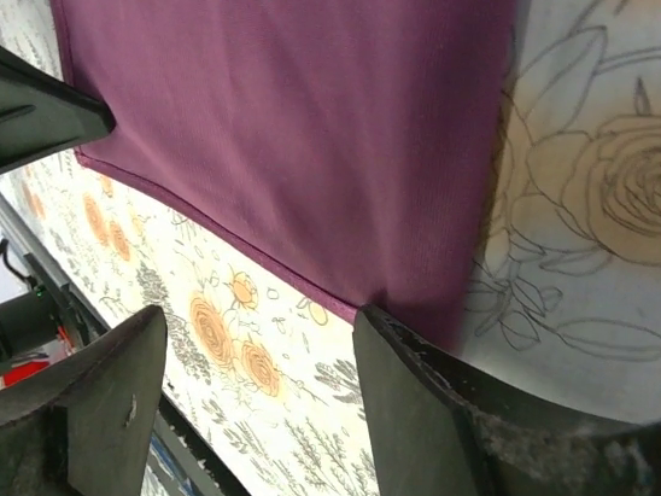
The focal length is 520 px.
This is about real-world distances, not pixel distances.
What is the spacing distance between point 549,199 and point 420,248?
34mm

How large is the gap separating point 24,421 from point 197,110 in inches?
5.71

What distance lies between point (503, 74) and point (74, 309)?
1.664ft

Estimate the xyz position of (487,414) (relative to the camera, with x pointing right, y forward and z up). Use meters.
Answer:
(0.021, 0.074, -0.023)

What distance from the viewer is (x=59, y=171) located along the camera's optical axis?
372 mm

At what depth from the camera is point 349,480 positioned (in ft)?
0.675

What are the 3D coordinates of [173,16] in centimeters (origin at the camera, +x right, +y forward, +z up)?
(-5.5, 17.8, 8.2)

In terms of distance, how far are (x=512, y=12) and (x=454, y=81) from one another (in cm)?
1.6

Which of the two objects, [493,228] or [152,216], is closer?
[493,228]

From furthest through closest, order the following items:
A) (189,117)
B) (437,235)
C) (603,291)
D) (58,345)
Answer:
(58,345)
(189,117)
(437,235)
(603,291)

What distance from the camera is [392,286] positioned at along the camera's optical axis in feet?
0.470

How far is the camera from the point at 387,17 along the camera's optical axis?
0.373 ft

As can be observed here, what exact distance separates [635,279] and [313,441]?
152 mm

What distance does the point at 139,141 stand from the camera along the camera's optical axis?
0.230 m

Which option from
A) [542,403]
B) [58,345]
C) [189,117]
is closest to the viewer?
[542,403]

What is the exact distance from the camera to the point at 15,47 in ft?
1.140

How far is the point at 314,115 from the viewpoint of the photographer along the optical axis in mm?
144

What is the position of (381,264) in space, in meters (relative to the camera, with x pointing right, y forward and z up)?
(0.013, 0.144, -0.005)

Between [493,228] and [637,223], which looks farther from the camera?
[493,228]

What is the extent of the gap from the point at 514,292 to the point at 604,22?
5.5 cm

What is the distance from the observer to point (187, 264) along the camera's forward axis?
0.821 ft

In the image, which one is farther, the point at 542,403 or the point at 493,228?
the point at 493,228

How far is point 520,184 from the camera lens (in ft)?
0.358
